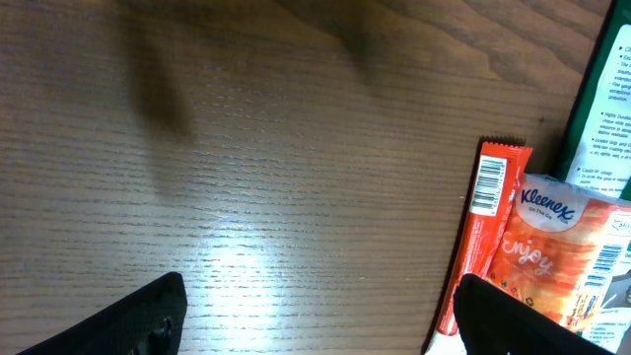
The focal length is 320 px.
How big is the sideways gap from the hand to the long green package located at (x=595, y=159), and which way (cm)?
16.9 right

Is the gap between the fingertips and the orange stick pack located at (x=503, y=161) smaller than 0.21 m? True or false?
true

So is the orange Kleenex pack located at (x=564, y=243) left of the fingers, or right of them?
right

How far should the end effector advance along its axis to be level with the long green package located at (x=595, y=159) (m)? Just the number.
0.107

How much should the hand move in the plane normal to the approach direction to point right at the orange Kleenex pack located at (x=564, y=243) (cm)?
13.0 right, 3.2 down

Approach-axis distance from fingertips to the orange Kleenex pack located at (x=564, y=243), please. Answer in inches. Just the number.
2.5

